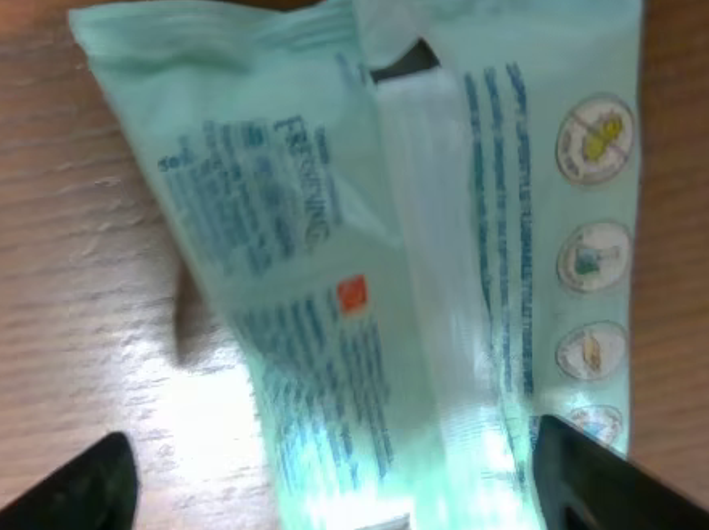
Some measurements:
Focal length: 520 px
Q1. Which vertical way does the arm shift, in its camera's picture, to aim straight at the green pack seen at (399,209)?
A1. Up

Q2. Tell me the along-axis distance from the gripper's tips to the green pack seen at (399,209).
A2. Approximately 1.8 centimetres

Q3. is the green pack seen at (399,209) more right than the gripper fingers
Return a boolean.
A3. True

